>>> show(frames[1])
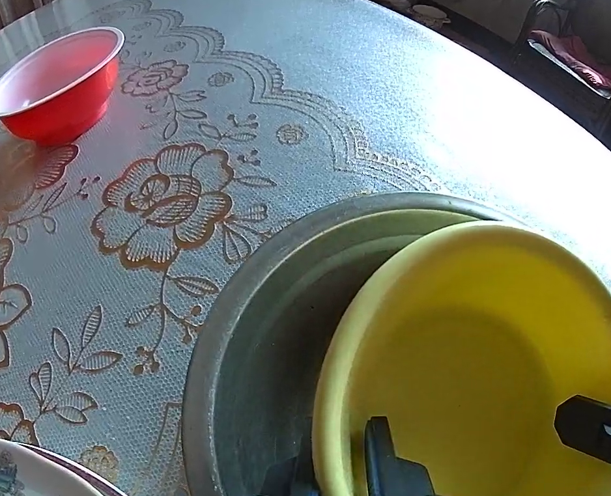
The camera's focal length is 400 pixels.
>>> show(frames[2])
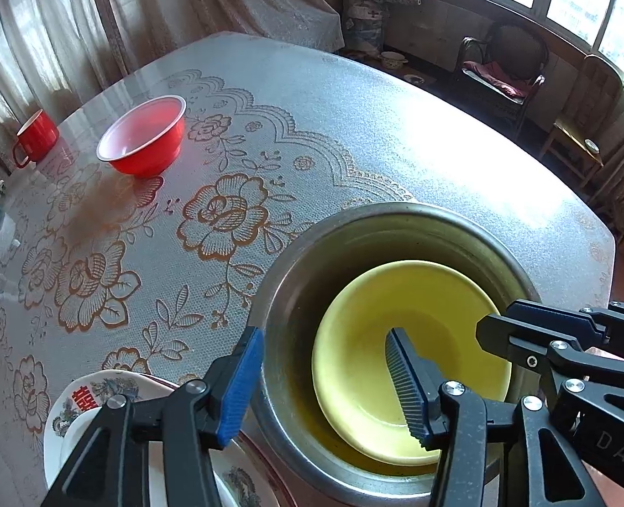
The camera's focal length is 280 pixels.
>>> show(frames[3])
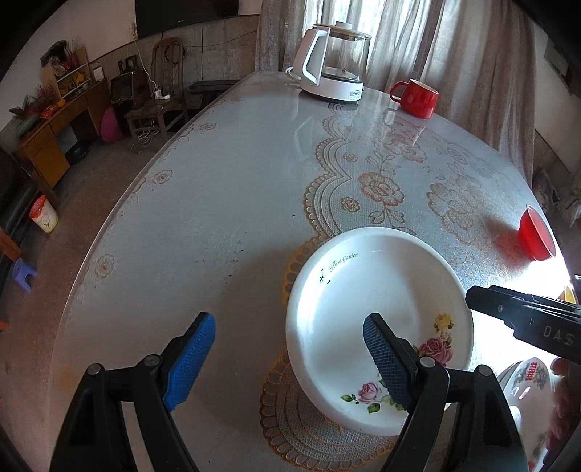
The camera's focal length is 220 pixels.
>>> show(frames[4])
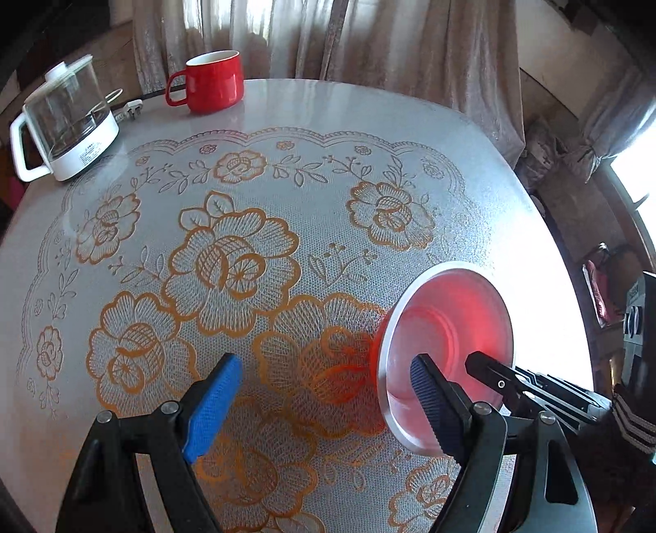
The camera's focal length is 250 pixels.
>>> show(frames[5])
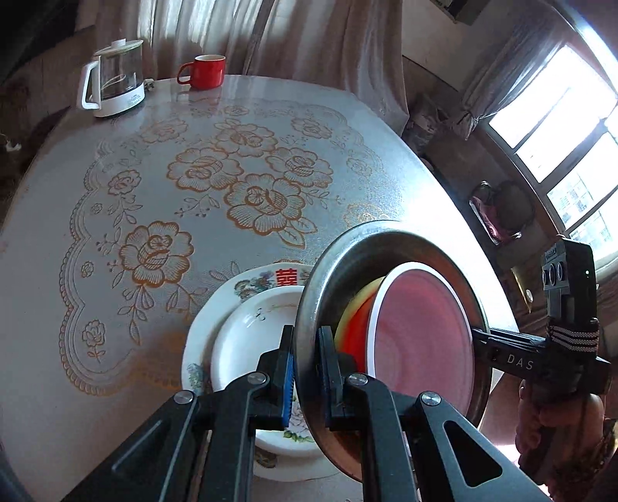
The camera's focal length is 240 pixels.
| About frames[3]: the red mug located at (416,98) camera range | 14.4 inches. |
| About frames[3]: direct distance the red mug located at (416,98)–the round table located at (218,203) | 20.1 inches. |
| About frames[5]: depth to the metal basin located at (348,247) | 5.3 inches. |
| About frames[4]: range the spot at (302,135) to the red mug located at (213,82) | 6.2 inches. |
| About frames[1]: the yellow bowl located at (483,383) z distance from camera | 5.1 inches. |
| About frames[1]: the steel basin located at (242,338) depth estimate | 4.9 inches. |
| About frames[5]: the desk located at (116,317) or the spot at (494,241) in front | The desk located at (116,317). |
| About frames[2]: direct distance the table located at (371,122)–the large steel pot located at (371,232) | 7.5 inches. |
